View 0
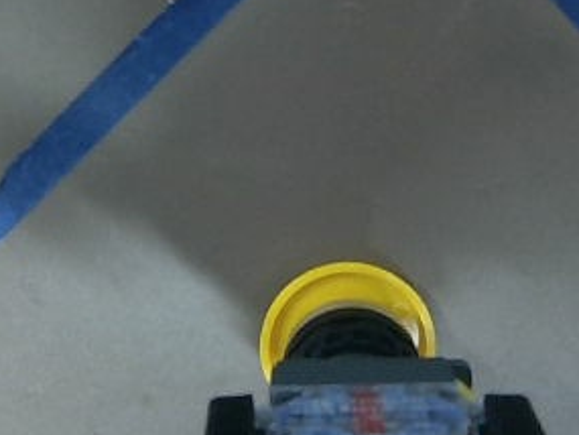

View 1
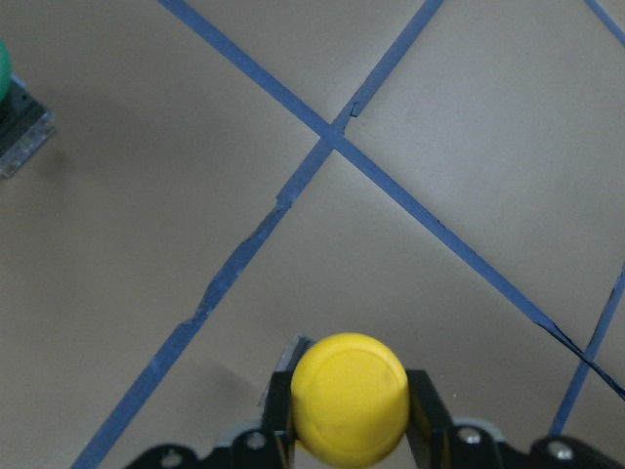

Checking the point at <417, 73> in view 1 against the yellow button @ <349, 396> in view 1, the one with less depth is the yellow button @ <349, 396> in view 1.
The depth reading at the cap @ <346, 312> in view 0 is 197 mm.
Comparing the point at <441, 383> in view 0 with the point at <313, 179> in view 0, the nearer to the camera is the point at <441, 383> in view 0.
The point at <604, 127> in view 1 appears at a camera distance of 345 mm.
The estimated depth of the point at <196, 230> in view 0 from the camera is 210 mm.
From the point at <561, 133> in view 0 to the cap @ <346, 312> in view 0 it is 62 mm.
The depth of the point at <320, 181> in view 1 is 264 mm.
